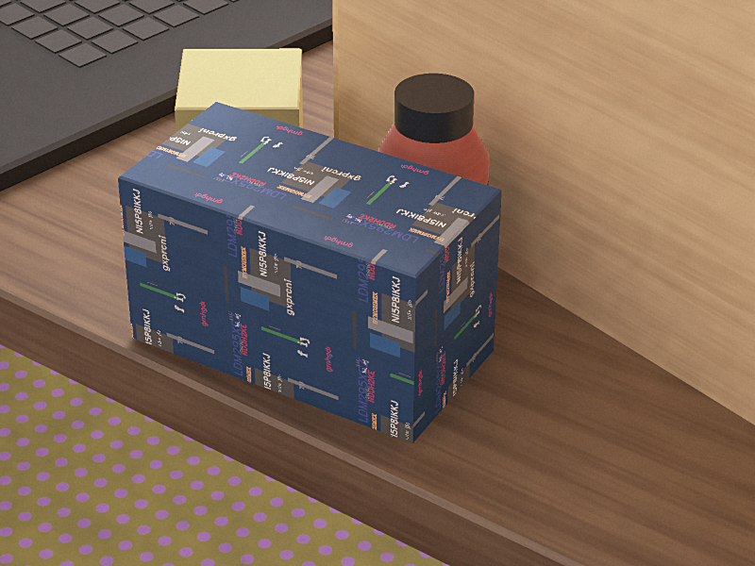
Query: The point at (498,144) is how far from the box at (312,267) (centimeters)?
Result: 11.8
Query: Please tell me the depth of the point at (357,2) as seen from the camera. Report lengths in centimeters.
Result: 78.9
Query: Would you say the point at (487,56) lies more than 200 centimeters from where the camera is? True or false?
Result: False.
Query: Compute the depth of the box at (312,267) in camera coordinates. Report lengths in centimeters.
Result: 67.3
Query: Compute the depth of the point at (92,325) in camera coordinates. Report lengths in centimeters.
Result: 75.2
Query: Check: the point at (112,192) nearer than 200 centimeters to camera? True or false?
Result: True.
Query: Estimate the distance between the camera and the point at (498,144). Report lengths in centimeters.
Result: 75.4
